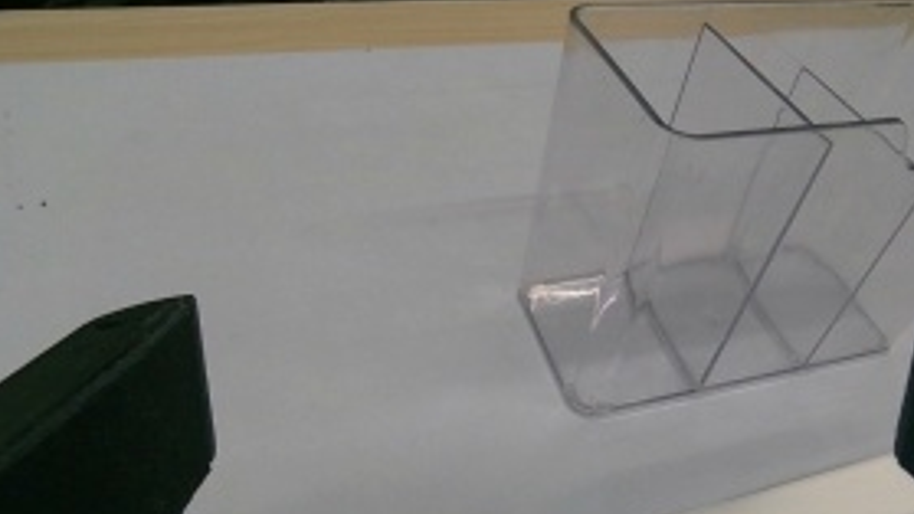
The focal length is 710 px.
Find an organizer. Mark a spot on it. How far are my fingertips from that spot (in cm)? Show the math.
Where the fingertips would meet: pixel (568, 361), depth ≈ 11.4 cm
Organizer: pixel (784, 168), depth ≈ 16.9 cm
Ahead = object depth - fingertip depth = 16.9 - 11.4 = 5.5 cm
Right of the fingertips ≈ 5.6 cm
Down from the fingertips ≈ -4.2 cm
Total distance = √(ahead² + right² + down²) = √(5.5² + 5.6² + (-4.2)²) = 8.9 cm
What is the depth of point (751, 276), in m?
0.197
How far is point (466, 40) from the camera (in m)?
0.421
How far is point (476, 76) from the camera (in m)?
0.355
